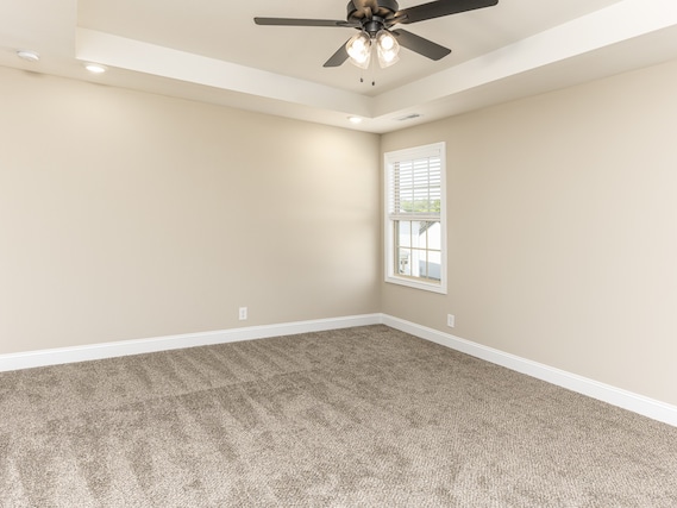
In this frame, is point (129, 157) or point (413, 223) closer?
point (129, 157)

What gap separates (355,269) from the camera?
547 cm

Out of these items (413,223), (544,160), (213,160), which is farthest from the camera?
(413,223)

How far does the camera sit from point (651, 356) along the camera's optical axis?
120 inches

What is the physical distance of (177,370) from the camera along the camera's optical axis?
370 cm

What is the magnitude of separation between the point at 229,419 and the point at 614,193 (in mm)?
3120

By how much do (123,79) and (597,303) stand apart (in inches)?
165

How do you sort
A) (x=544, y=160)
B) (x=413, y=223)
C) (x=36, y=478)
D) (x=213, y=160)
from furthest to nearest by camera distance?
1. (x=413, y=223)
2. (x=213, y=160)
3. (x=544, y=160)
4. (x=36, y=478)

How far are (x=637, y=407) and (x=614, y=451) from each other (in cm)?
77

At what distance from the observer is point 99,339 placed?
13.0 feet

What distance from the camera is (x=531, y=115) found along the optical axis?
3785 mm

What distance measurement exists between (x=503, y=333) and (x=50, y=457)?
3.52 metres

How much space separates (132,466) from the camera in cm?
223

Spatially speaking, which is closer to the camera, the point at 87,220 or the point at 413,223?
the point at 87,220

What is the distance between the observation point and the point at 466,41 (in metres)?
3.30

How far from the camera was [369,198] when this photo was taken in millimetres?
5554

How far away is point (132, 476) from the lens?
2.15 metres

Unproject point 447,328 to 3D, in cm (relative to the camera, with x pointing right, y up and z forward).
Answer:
(115, -79, 464)

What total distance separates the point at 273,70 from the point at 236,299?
90.8 inches

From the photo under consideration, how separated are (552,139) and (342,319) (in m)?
2.99

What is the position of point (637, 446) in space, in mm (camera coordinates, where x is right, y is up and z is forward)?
(1735, -1120, 2568)

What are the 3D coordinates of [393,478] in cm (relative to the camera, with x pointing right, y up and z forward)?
(27, -111, 218)
